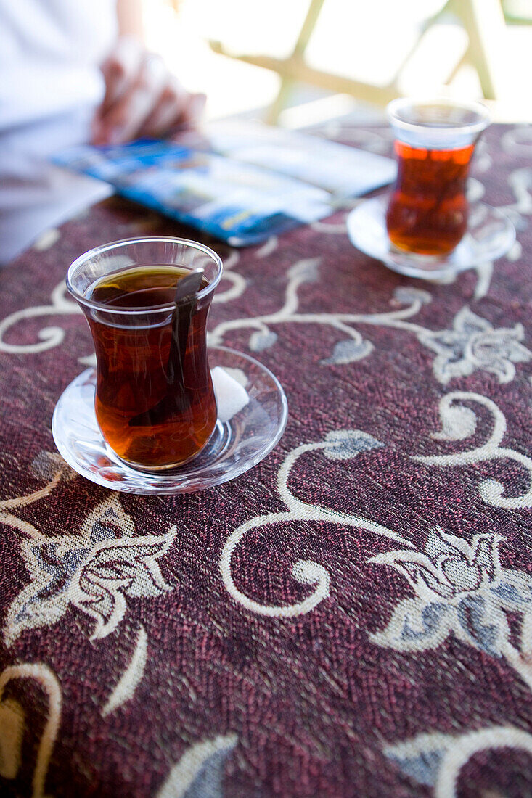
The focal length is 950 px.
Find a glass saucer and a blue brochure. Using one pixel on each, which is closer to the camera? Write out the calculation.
Glass saucer: at (212, 460), depth ≈ 38.5 cm
Blue brochure: at (236, 178), depth ≈ 58.5 cm
Compare the depths: 38.5 < 58.5
Closer to the camera: glass saucer
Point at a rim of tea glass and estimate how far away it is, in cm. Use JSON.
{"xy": [138, 241], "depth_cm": 38.9}
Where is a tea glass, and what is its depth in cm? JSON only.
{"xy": [148, 356], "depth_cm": 36.4}
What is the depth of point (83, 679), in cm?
32.1
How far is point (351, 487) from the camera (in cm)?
37.6
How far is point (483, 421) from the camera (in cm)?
40.7
